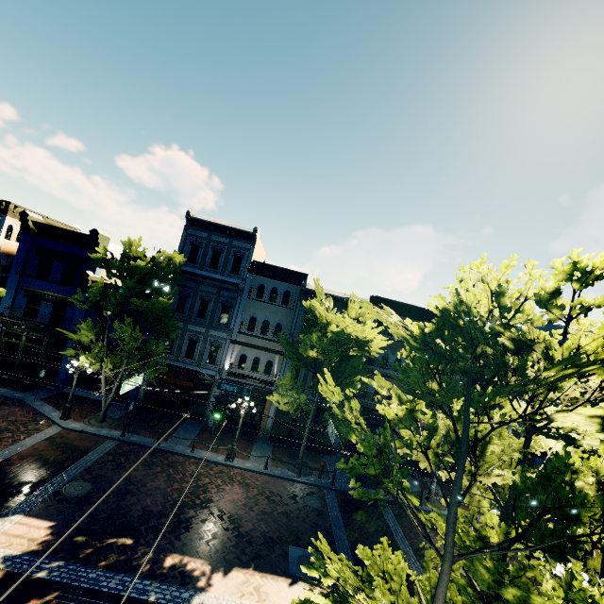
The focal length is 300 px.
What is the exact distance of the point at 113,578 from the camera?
924cm

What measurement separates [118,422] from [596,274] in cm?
2247

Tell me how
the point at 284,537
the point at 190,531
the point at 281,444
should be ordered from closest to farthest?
1. the point at 190,531
2. the point at 284,537
3. the point at 281,444

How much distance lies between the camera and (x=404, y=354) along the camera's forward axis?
6891 millimetres

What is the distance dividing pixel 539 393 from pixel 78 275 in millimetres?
26096

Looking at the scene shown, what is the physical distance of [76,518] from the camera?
436 inches

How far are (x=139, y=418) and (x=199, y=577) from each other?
40.4 feet

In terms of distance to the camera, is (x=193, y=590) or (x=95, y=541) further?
(x=95, y=541)

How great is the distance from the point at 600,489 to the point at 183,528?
1312 centimetres

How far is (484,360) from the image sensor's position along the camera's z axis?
679cm

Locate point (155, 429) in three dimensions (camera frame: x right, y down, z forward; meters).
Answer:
(-9.16, 7.99, 18.86)

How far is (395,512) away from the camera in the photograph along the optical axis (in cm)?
1661

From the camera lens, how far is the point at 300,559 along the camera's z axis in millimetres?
11789

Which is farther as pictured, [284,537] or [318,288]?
[318,288]

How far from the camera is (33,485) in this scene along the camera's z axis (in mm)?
12109

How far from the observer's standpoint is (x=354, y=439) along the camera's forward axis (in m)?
5.86

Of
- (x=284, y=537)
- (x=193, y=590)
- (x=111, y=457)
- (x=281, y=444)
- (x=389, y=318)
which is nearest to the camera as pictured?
(x=389, y=318)

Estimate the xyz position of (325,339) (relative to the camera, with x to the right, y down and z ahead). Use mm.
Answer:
(1238, 1996, 16172)

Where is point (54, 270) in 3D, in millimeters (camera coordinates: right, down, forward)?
(-17624, -2249, 21484)

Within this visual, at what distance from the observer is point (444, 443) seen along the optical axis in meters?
6.78

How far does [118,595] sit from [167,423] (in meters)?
12.0

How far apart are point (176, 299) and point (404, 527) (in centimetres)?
1984

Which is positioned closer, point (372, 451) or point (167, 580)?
point (372, 451)
